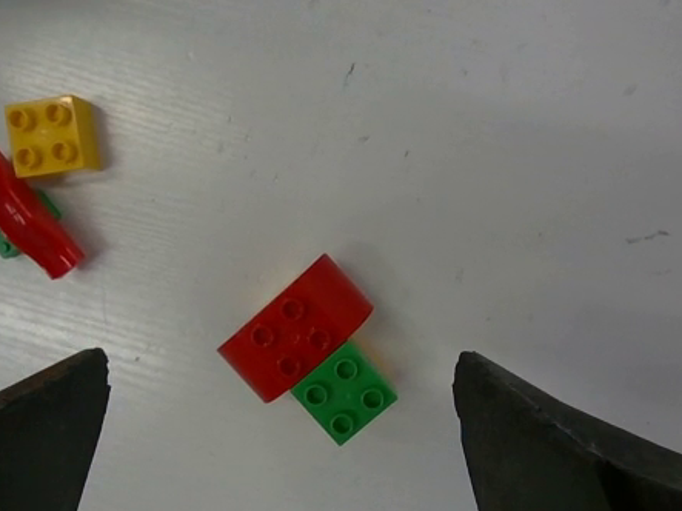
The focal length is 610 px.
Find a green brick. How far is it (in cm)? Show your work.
Pixel: (344, 393)
Edge pixels: (316, 419), (374, 368)
Size in pixels = sqrt((374 - 316)^2 + (419 - 368)^2) = 77 px
Real size ≈ 3.1 cm
Distance = focal length * real size / size in pixels = 610 * 3.1 / 77 = 24.6 cm
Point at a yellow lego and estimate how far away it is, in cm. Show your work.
Pixel: (53, 131)
Edge pixels: (11, 143), (95, 130)
Size in pixels = sqrt((95 - 11)^2 + (143 - 130)^2) = 85 px
Real size ≈ 3.5 cm
Distance = focal length * real size / size in pixels = 610 * 3.5 / 85 = 25.1 cm
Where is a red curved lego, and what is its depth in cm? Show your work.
Pixel: (5, 196)
Edge pixels: (1, 230), (38, 200)
Size in pixels = sqrt((38 - 1)^2 + (230 - 200)^2) = 48 px
Real size ≈ 2.0 cm
Distance = focal length * real size / size in pixels = 610 * 2.0 / 48 = 25.4 cm
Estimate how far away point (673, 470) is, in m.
0.08
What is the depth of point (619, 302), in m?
0.27
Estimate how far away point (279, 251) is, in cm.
27.7
